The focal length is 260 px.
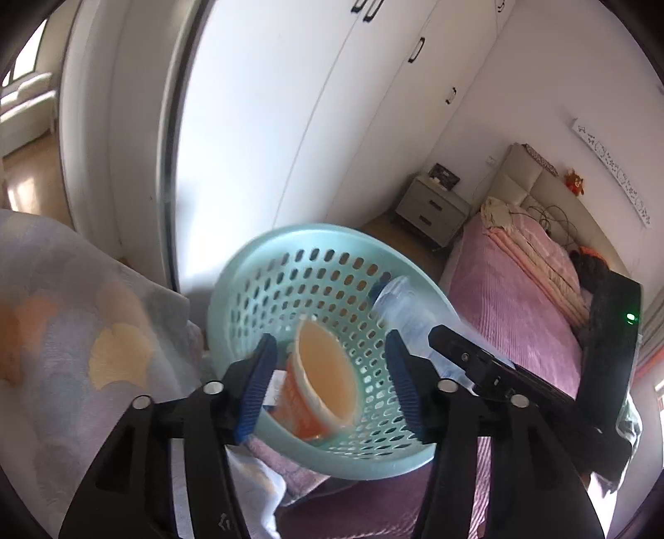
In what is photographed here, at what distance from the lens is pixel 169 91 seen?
245 mm

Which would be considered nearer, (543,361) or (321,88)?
(321,88)

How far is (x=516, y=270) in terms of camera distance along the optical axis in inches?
42.14

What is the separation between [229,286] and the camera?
18.3 cm

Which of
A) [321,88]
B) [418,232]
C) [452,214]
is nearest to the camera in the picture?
[321,88]

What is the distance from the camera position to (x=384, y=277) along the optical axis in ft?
1.083

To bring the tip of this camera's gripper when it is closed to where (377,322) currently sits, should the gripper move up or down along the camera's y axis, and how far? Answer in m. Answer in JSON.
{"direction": "down", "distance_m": 0.032}

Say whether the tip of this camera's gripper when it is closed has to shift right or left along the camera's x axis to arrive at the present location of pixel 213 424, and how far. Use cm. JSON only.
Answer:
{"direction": "left", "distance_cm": 3.4}

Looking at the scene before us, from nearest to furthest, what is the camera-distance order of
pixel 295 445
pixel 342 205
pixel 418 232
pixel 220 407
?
1. pixel 220 407
2. pixel 295 445
3. pixel 342 205
4. pixel 418 232

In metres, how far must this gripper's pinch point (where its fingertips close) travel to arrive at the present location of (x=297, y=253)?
0.159

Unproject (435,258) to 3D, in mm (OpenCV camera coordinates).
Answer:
(776, -119, 1826)

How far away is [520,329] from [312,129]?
905 millimetres

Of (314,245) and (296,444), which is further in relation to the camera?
(314,245)

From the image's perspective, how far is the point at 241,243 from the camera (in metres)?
0.659

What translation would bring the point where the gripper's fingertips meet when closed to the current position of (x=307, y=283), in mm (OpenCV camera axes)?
(-31, -24, 191)

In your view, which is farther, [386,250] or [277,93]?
[277,93]

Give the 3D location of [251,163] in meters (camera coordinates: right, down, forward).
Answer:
(-0.170, -0.232, 0.480)

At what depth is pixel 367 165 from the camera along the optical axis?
103.8 centimetres

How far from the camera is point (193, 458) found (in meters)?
0.045

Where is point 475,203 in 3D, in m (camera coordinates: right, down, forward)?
(1.207, -0.604, 1.869)

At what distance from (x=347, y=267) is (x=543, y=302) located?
1254 millimetres

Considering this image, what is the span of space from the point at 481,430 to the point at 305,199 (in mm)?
826

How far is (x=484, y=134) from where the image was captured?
1544mm

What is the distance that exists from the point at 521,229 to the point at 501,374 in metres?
1.517

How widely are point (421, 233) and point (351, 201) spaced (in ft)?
3.079

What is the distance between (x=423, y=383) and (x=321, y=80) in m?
0.603

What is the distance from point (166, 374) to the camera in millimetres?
118
